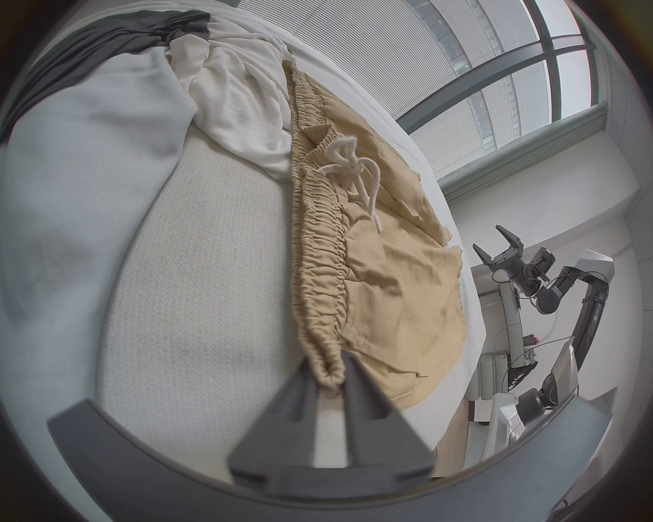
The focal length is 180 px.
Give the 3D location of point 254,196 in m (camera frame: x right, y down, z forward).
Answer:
(-0.047, -0.043, 0.107)

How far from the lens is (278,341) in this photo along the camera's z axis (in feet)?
0.281

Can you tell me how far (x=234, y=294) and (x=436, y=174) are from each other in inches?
76.93

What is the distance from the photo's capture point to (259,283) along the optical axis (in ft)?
0.301

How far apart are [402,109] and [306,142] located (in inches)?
57.02

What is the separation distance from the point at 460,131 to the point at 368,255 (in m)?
1.709

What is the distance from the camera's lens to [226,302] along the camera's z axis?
7.6 cm

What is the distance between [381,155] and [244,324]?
20.2 cm

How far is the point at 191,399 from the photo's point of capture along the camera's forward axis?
49 millimetres

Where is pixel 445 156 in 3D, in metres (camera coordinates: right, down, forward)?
(1.059, -0.931, 1.228)

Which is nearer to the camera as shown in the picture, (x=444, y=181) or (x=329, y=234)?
(x=329, y=234)

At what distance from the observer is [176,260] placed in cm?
6.6

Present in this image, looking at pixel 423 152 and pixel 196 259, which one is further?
pixel 423 152

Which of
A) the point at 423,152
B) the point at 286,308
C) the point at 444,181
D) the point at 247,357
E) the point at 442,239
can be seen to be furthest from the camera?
the point at 444,181

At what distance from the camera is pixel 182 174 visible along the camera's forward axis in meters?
0.077

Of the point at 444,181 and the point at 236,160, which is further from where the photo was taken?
the point at 444,181

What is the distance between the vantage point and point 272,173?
0.397ft

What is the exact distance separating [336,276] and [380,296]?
3.5cm

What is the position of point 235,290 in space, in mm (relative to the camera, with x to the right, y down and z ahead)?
(-45, 14, 81)

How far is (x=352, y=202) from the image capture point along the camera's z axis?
0.135 meters

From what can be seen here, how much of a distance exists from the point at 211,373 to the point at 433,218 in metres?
0.339

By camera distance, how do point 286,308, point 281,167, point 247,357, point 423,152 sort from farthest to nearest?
point 423,152 → point 281,167 → point 286,308 → point 247,357

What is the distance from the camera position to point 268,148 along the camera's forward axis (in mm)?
114
